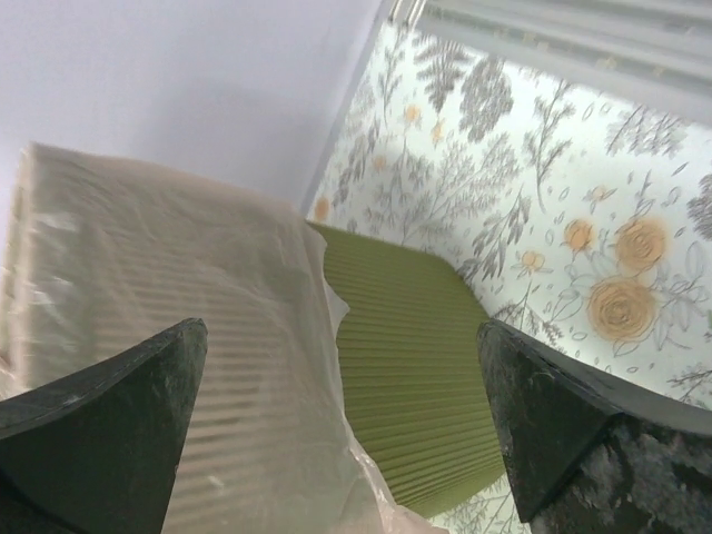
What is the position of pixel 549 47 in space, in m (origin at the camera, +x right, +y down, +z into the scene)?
(0.143, -0.163, 0.361)

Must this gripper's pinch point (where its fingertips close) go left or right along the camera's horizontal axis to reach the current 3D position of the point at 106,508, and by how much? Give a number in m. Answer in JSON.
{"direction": "left", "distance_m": 0.043}

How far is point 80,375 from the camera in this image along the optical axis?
0.099 meters

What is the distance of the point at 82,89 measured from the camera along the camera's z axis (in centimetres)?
43.6

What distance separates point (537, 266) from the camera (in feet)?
1.135

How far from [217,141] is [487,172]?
300 millimetres

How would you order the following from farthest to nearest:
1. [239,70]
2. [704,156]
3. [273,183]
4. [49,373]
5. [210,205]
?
[273,183] → [239,70] → [704,156] → [210,205] → [49,373]

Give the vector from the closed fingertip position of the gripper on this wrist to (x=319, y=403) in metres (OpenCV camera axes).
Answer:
(-0.011, 0.040, 0.062)

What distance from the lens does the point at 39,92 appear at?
1.381 ft

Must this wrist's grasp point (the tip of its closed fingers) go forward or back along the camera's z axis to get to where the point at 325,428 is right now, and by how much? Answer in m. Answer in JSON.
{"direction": "forward", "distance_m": 0.056}

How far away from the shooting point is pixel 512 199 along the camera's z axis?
369 millimetres

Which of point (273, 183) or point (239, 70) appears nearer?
point (239, 70)

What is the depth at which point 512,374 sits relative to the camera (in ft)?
0.405

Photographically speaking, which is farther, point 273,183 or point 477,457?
point 273,183

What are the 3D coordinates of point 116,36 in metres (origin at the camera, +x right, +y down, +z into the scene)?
(-0.217, -0.209, 0.428)

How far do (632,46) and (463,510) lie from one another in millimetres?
349

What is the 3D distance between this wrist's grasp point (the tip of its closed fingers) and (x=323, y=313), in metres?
0.093

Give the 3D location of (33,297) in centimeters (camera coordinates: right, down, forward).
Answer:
(-11.4, 1.1, 16.6)

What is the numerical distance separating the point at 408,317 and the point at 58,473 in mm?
279

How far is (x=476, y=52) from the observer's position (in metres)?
0.414

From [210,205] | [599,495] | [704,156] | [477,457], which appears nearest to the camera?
[599,495]

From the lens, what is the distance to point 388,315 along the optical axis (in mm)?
332

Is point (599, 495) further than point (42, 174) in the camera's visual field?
No

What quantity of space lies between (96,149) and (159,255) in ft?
1.080

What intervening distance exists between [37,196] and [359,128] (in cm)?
38.4

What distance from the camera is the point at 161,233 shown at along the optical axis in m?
0.217

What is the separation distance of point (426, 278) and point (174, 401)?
273mm
